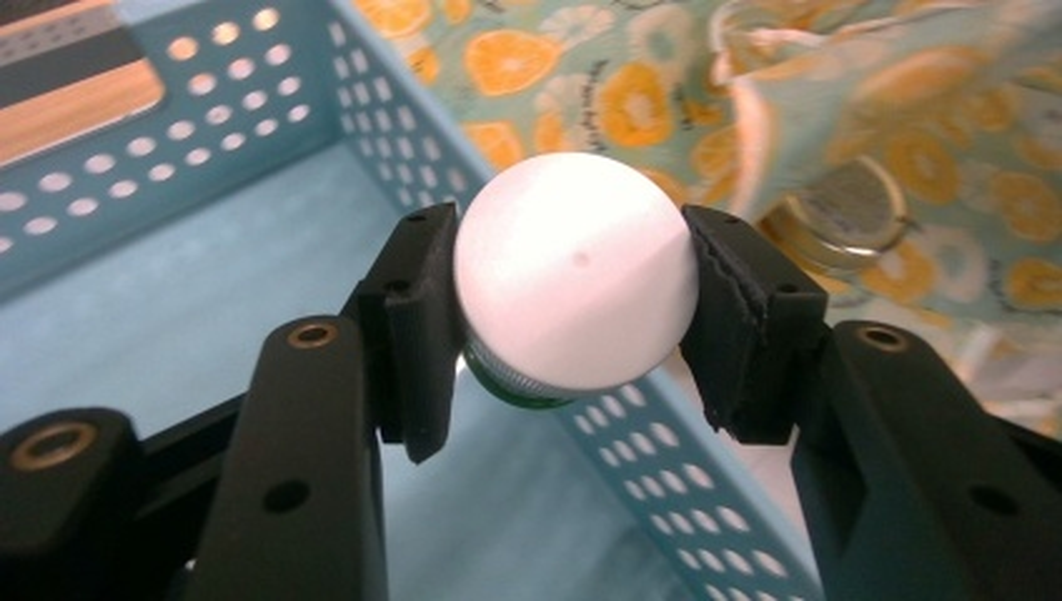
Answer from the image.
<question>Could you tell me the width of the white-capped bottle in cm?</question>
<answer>3.7cm</answer>
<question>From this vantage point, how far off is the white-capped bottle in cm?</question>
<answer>7.9cm</answer>
